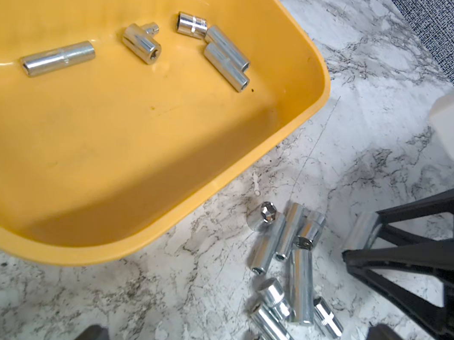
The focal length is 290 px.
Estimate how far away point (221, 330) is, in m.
0.173
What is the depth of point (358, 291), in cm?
23.0
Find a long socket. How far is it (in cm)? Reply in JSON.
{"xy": [302, 286], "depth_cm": 19.6}
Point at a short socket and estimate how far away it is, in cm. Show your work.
Pixel: (330, 326)
Endpoints: (314, 300), (338, 338)
Size in pixels = √((338 - 314)² + (338 - 300)²) = 45 px
Actual size ≈ 3.0 cm
Distance from the camera = focal length × actual size / size in pixels = 290 × 3.0 / 45 = 19.3 cm
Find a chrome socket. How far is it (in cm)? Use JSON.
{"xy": [57, 59], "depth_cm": 18.6}
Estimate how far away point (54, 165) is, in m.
0.168
